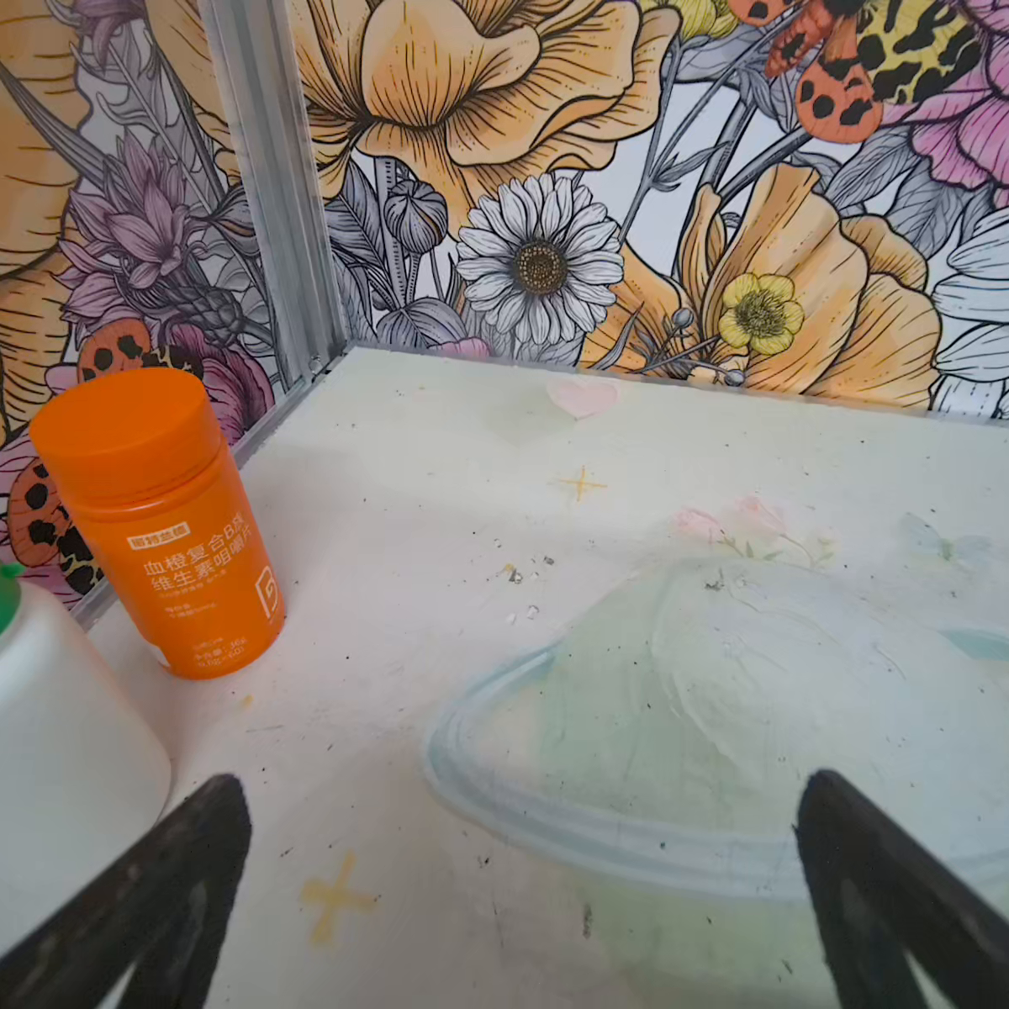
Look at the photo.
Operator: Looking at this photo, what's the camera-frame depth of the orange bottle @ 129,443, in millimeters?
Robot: approx. 172 millimeters
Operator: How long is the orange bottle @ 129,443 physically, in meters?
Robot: approx. 0.116 meters
